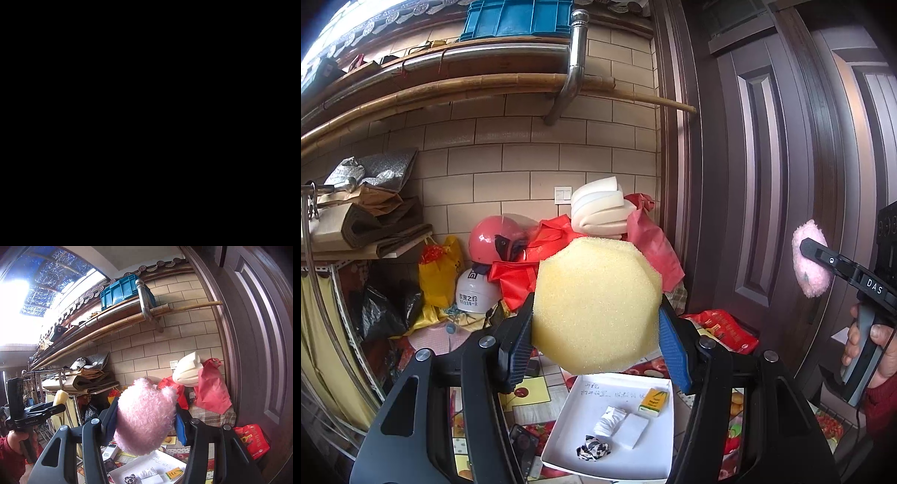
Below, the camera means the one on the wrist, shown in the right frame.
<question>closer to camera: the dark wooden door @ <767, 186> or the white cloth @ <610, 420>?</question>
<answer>the white cloth</answer>
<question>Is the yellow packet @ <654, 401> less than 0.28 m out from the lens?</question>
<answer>nope</answer>
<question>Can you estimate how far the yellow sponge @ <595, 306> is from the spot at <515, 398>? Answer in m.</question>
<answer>~0.580 m</answer>
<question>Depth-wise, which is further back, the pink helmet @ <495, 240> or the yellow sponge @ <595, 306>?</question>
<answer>the pink helmet</answer>
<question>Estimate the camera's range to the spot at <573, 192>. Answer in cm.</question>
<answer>~109.9 cm</answer>
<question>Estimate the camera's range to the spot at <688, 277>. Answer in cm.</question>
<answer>~100.6 cm</answer>
